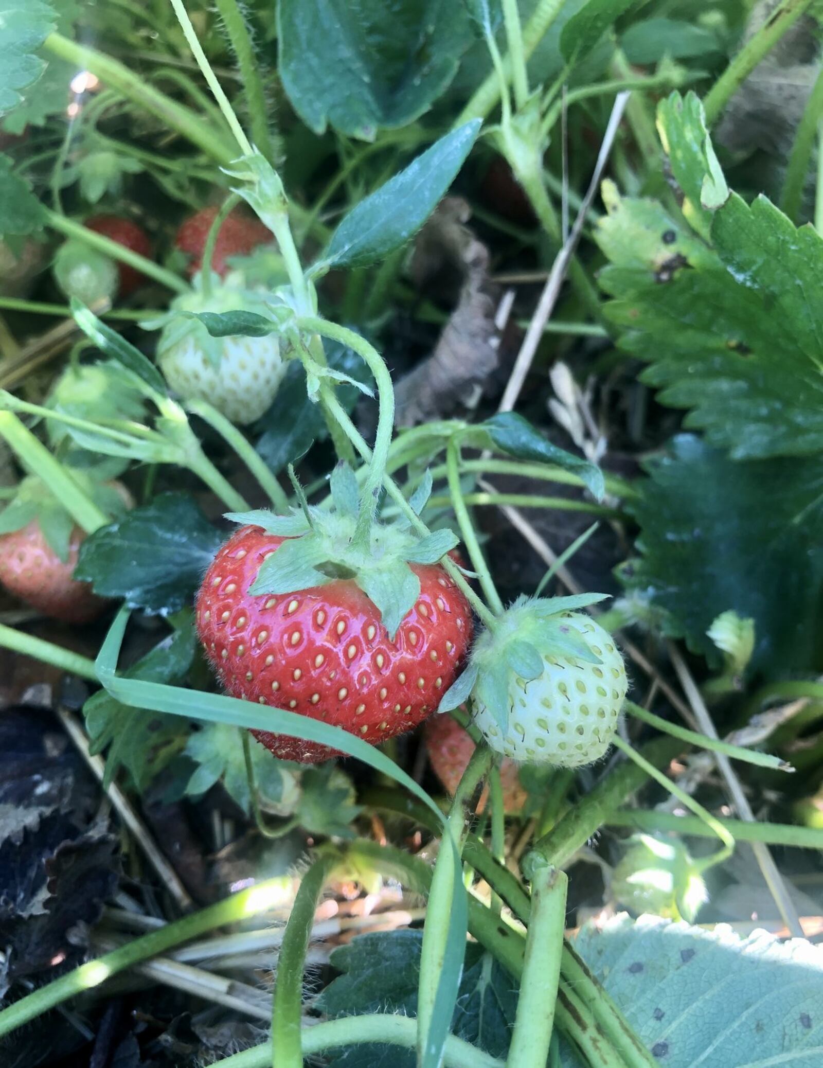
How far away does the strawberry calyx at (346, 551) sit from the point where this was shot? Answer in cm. 14.3 cm
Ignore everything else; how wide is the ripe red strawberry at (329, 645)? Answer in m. 0.034 m
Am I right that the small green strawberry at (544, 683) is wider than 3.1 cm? Nope
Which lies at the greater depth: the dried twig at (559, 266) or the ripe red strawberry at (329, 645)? The dried twig
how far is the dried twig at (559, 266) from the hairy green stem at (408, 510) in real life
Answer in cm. 8.6 cm
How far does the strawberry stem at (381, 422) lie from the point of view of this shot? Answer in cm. 13.8 cm
